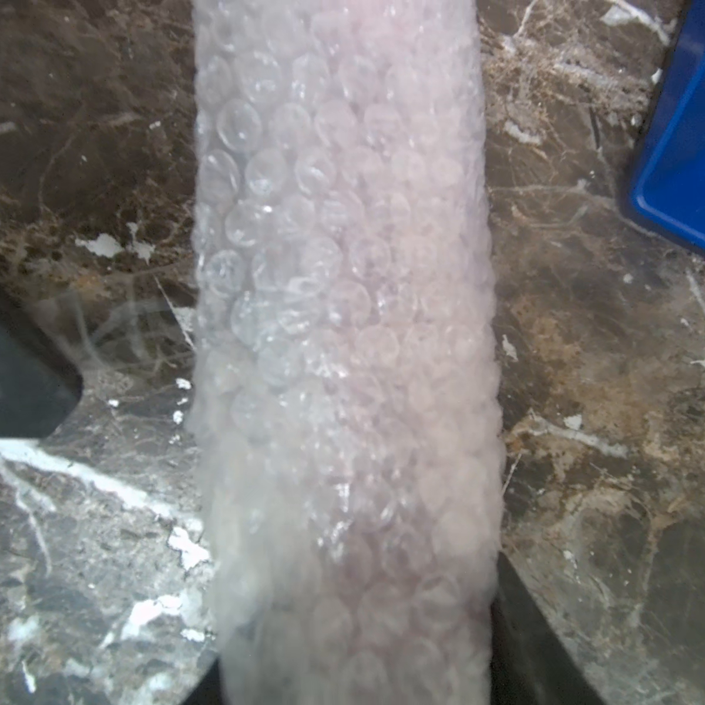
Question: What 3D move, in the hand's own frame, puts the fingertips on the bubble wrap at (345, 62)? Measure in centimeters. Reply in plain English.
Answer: Approximately 1 cm to the left, 10 cm up and 3 cm forward.

